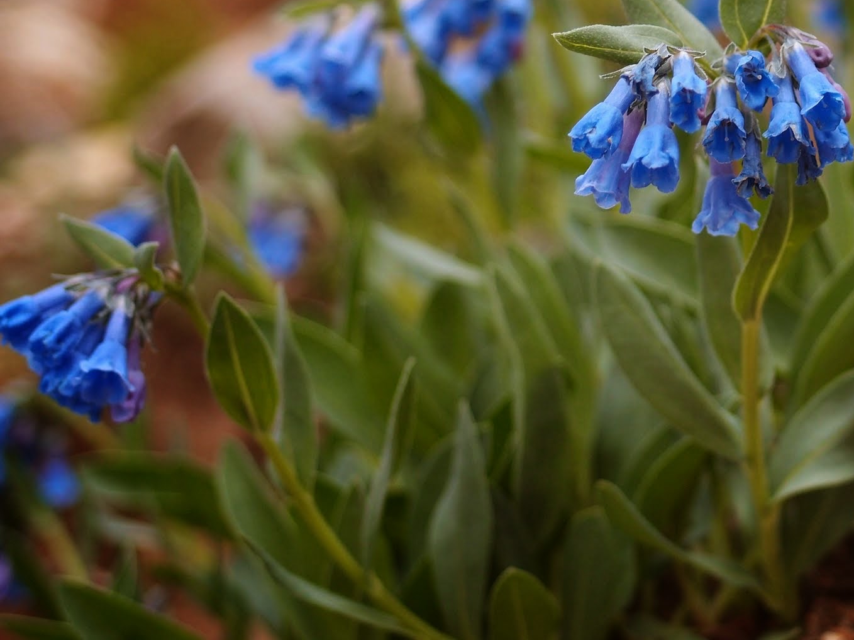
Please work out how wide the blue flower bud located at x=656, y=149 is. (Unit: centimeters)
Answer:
~0.8 centimeters.
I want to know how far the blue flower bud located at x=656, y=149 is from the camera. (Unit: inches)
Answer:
~10.1 inches.
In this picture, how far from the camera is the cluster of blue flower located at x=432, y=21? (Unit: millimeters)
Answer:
~388 millimeters.
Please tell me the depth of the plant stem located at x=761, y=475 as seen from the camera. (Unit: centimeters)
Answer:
~31.0 centimeters.
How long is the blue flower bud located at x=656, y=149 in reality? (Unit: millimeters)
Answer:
~15 millimeters.
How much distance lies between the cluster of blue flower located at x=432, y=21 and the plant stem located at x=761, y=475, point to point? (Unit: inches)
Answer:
~5.7 inches.
